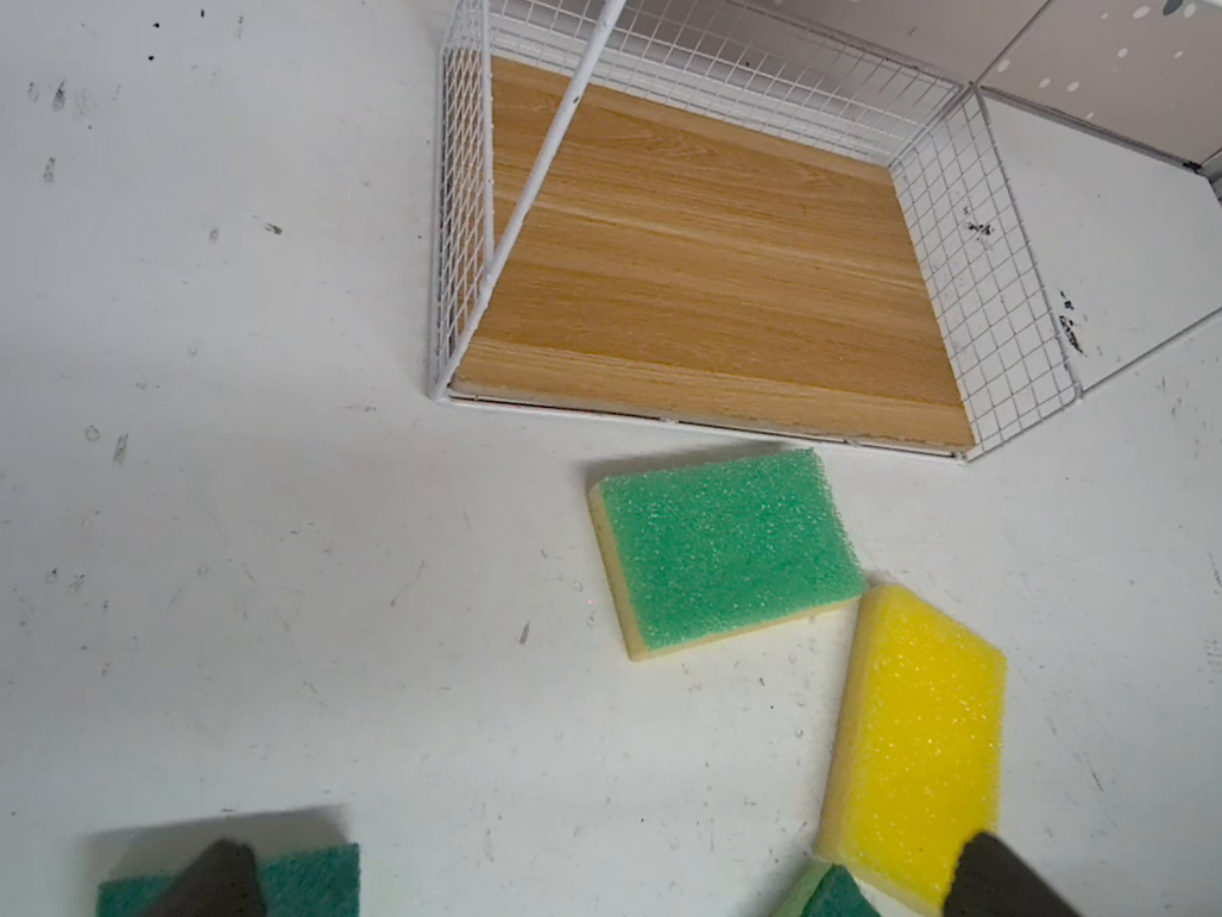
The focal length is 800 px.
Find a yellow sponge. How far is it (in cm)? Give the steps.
Position in the image: (917, 745)
Opposite edges: (895, 896), (946, 616)
Apparent span = sqrt((946 - 895)^2 + (896 - 616)^2) = 285 px
Real span ≈ 11.4 cm
Depth = focal length * real span / apparent span = 800 * 11.4 / 285 = 32.0 cm
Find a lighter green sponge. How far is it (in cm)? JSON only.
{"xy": [726, 546], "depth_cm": 34.4}
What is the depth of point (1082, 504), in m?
0.48
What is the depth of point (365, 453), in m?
0.32
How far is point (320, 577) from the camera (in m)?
0.29
